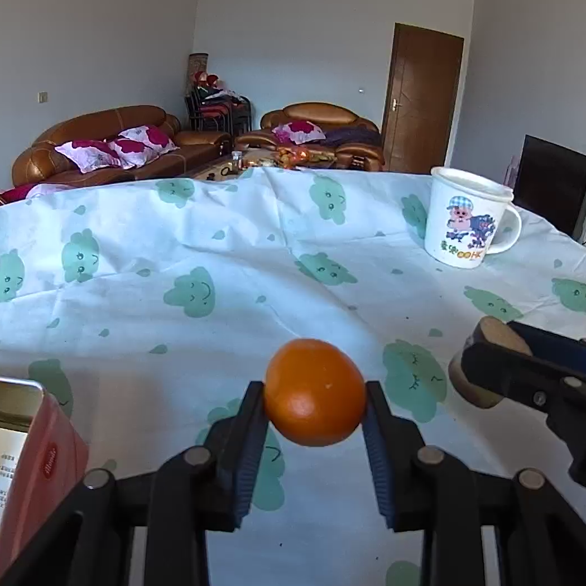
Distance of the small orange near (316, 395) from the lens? 10.0 cm
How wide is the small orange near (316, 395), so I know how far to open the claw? 3.2 cm
